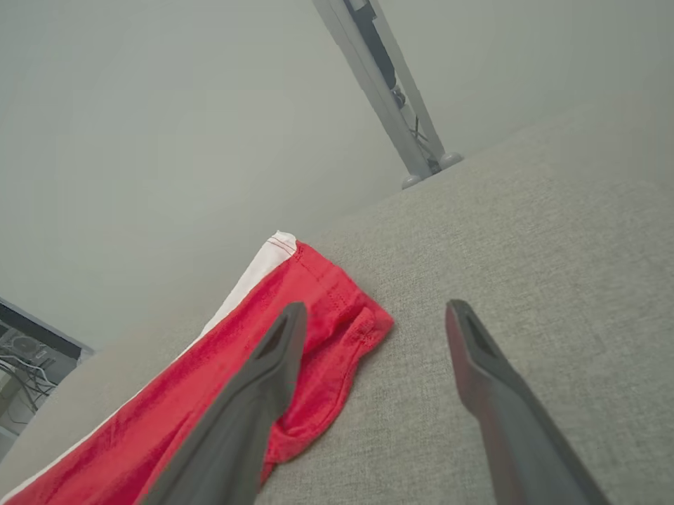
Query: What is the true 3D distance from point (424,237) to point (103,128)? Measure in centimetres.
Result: roughly 59.0 cm
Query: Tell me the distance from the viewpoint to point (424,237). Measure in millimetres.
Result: roughly 249 mm
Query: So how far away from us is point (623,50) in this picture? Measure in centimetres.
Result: roughly 43.1 cm
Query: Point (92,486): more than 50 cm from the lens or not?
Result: no
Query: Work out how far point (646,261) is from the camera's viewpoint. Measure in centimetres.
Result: roughly 13.7 cm
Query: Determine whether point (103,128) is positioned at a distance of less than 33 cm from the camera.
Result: no
